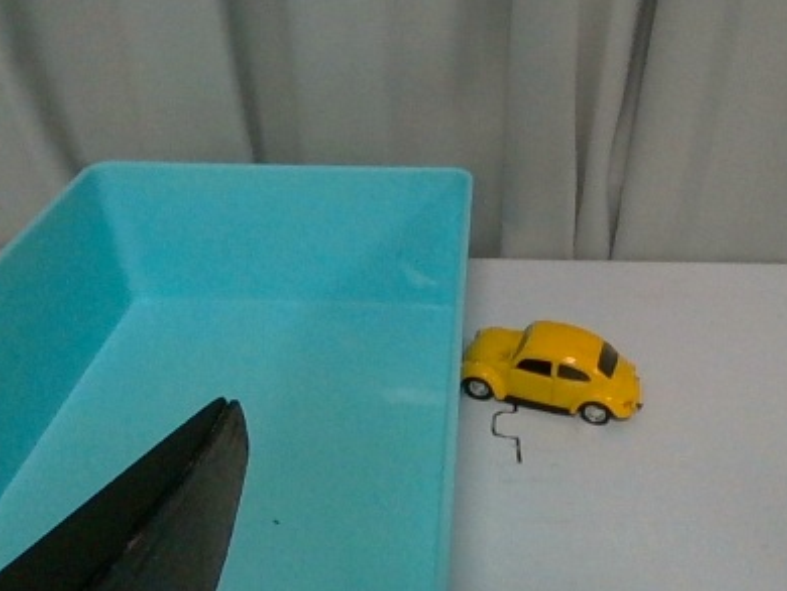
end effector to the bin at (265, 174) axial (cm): 38.1
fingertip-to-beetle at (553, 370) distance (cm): 36.2
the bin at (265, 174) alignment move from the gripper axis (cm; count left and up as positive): 14.7, -15.1
